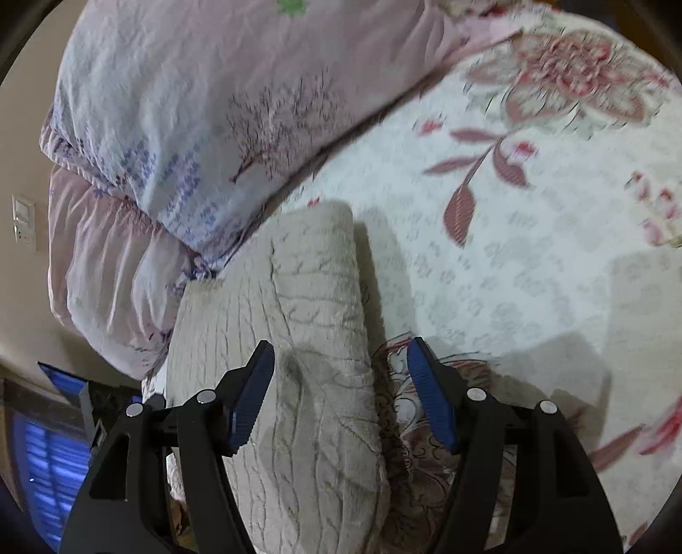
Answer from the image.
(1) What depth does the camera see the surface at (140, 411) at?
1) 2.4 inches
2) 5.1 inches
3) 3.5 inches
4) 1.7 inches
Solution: 1) 2.4 inches
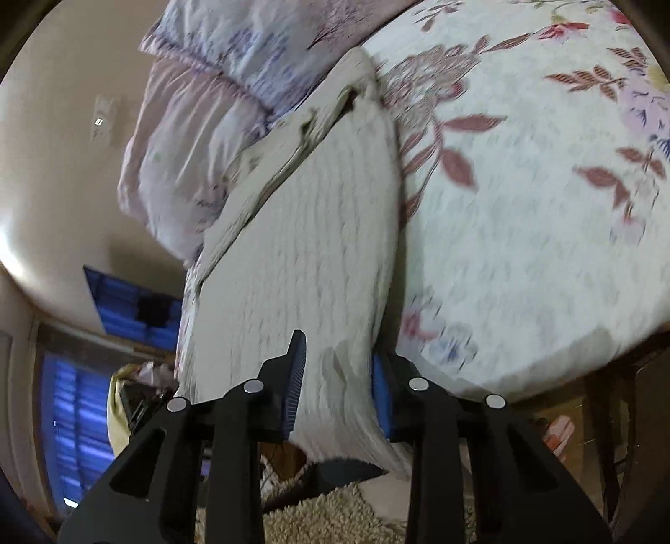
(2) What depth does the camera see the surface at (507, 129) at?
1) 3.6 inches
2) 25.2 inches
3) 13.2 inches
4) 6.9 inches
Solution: 1) 3.6 inches
